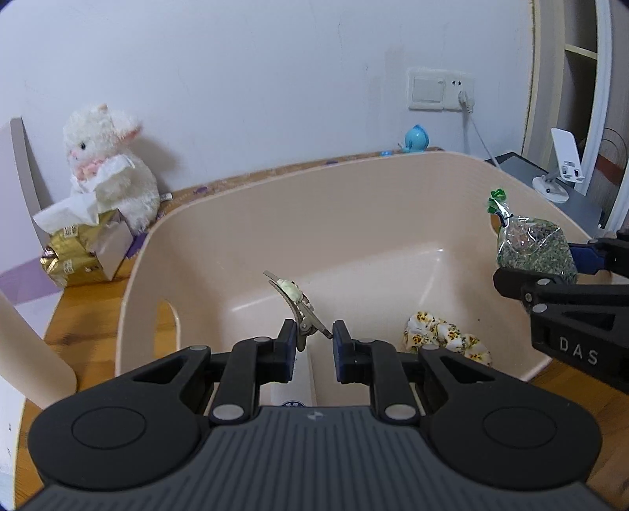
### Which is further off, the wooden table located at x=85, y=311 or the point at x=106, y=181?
the point at x=106, y=181

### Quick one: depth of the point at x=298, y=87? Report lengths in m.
about 0.462 m

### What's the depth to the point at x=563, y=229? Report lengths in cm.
about 16.5 cm

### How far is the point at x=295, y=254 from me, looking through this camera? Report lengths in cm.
about 27.5 cm

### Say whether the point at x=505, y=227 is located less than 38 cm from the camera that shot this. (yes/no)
yes

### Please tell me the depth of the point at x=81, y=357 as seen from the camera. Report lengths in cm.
about 24.2 cm

